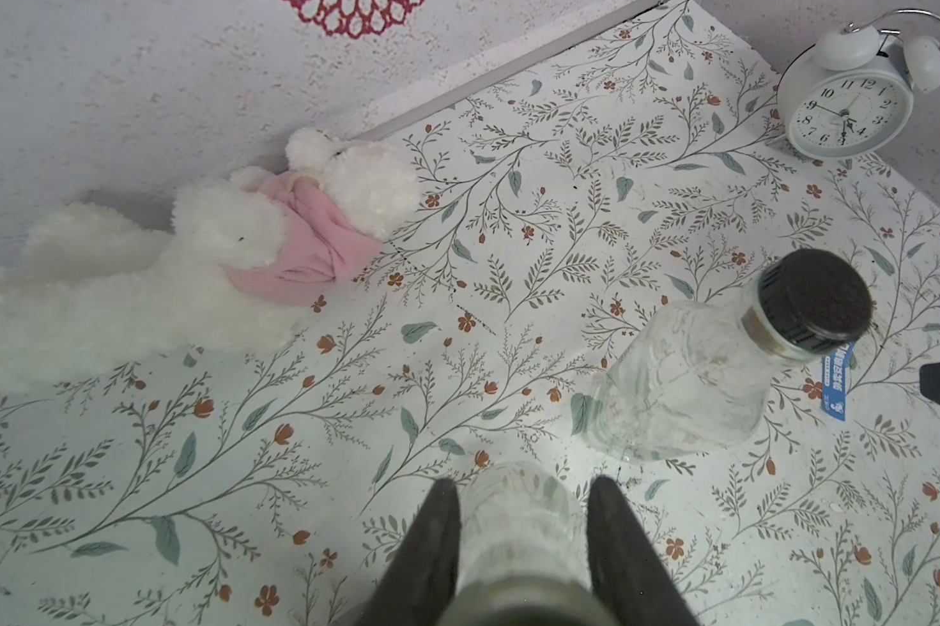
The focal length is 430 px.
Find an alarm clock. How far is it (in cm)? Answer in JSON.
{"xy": [848, 86], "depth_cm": 40.9}
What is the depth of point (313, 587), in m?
0.307
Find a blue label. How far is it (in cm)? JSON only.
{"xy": [831, 405], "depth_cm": 36.6}
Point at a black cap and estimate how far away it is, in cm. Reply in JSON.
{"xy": [813, 294], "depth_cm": 12.6}
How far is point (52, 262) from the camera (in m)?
0.323
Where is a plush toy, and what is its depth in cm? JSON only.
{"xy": [115, 294], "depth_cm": 28.2}
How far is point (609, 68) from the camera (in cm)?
53.2
